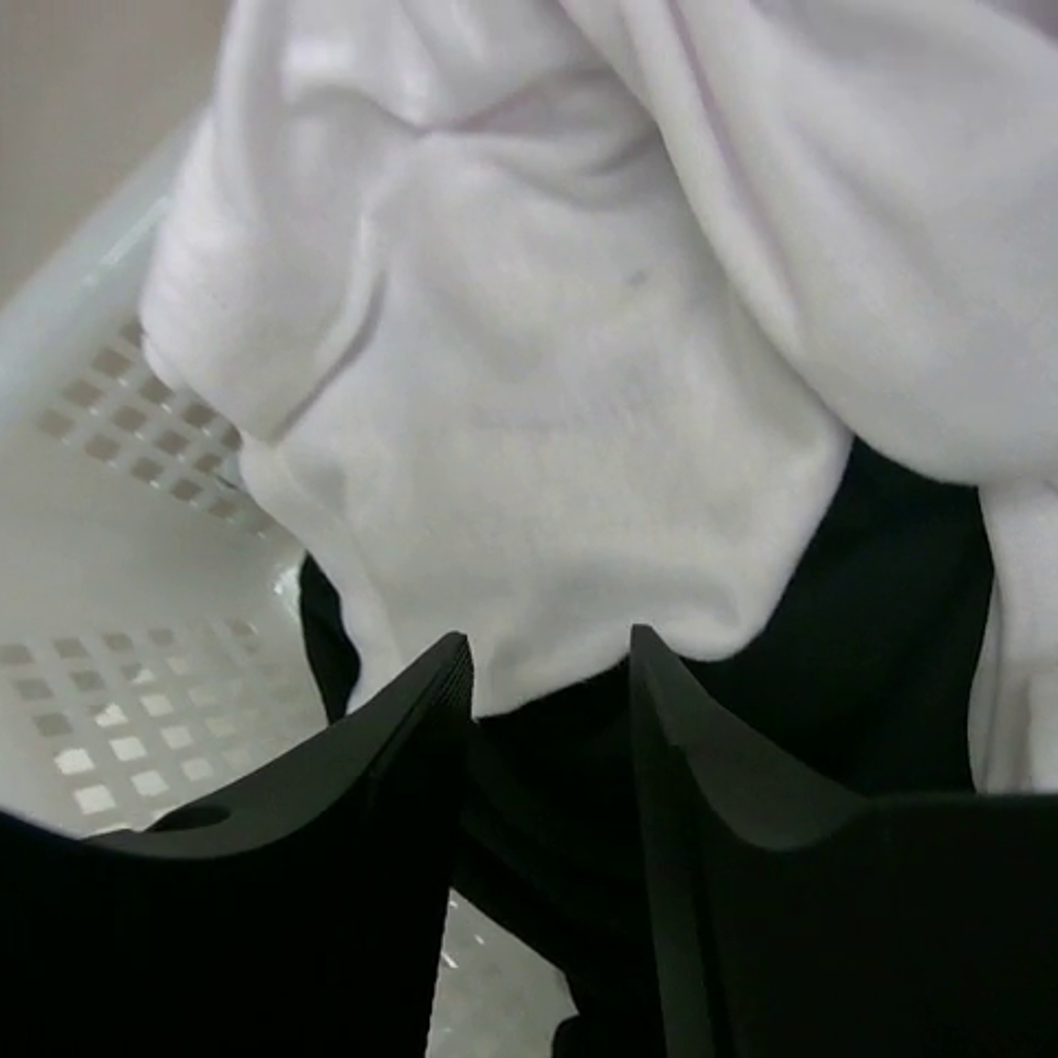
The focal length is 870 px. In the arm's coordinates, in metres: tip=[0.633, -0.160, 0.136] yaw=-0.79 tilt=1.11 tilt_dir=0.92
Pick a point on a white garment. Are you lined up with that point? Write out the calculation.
White garment: pixel (532, 281)
Where the gripper would land if lowered straight down: (583, 658)
Offset right in the image: about -0.010 m
Offset up in the image: about 0.081 m
Image right, in the arm's axes = (cos(yaw), sin(yaw)) = (cos(-0.79), sin(-0.79)) = (0.704, -0.710)
Image up, in the arm's axes = (-sin(yaw), cos(yaw)) = (0.710, 0.704)
Move = offset right * image right + offset up * image up = -0.010 * (0.704, -0.710) + 0.081 * (0.710, 0.704) = (0.050, 0.064) m
Goal = tip + move = (0.633, -0.160) + (0.050, 0.064) = (0.683, -0.096) m
Distance to move = sqrt(0.050^2 + 0.064^2) = 0.081 m
Lined up (within 0.02 m)? 0.081 >= 0.02, so no
